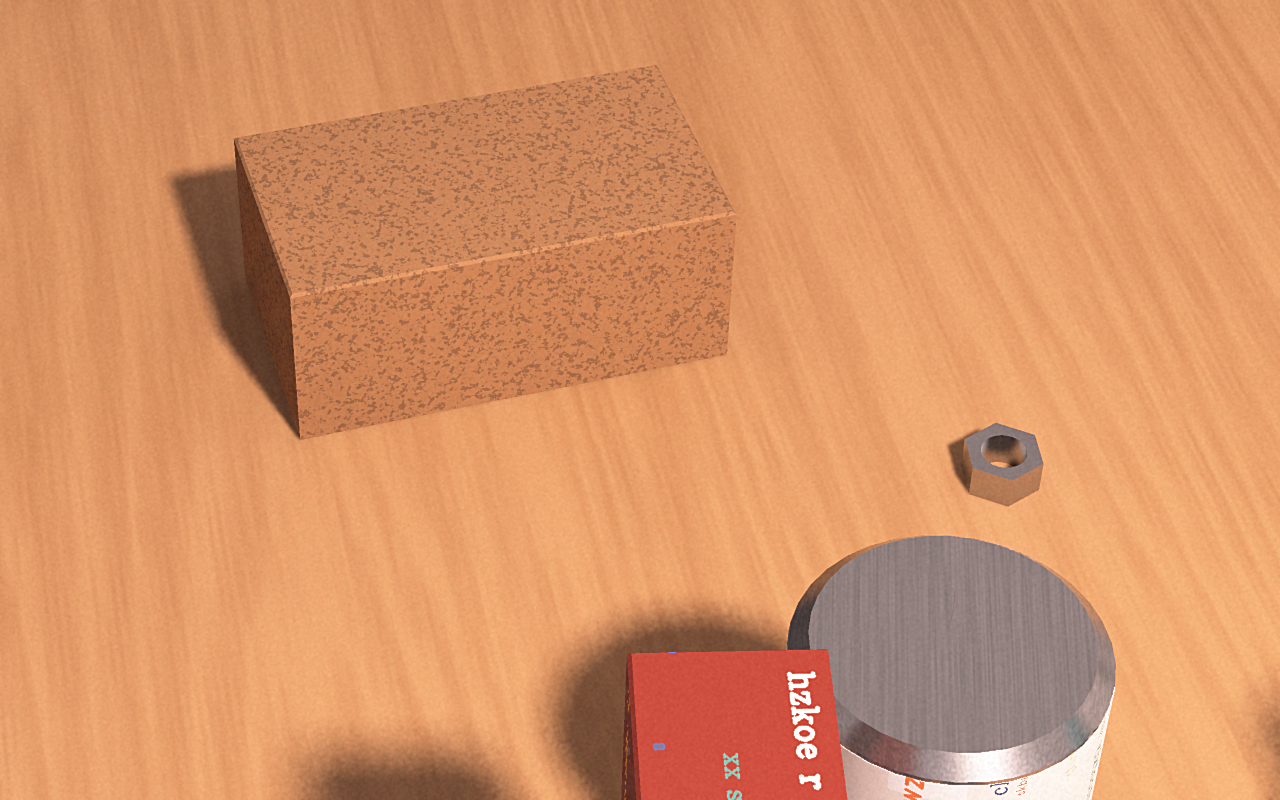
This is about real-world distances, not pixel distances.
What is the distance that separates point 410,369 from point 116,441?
0.270 ft

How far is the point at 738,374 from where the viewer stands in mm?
821

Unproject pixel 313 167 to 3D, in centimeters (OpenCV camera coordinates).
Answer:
(-8.9, -6.3, 79.9)

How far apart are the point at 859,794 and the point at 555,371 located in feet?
0.84

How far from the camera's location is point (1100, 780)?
72.0 centimetres

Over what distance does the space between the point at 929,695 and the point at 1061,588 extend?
0.135 feet

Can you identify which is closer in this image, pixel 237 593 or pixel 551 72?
pixel 237 593

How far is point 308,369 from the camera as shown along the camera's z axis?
0.78 metres

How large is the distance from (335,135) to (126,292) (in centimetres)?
8.1

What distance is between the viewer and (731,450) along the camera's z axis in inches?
31.47

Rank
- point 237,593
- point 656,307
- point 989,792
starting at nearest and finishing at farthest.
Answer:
point 989,792 < point 237,593 < point 656,307

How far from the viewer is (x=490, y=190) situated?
2.604 ft

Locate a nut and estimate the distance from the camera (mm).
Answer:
(1003,451), 796 mm

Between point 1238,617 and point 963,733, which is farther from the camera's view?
point 1238,617

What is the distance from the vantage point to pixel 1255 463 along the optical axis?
2.629ft

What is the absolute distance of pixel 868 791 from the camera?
1.890 ft

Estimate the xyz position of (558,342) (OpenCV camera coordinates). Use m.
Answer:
(-0.022, -0.016, 0.802)

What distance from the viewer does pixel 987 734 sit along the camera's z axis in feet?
1.87
